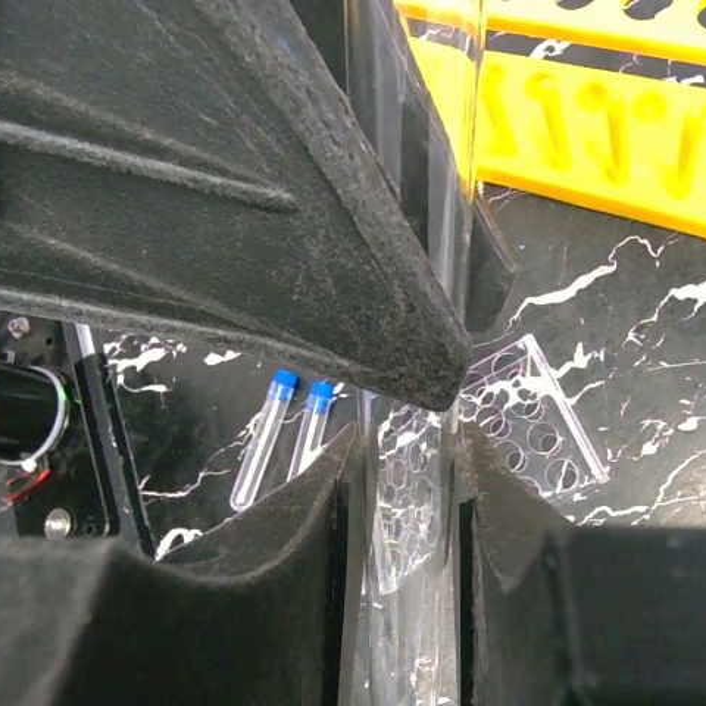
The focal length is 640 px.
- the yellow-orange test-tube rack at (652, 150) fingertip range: 0.249 m
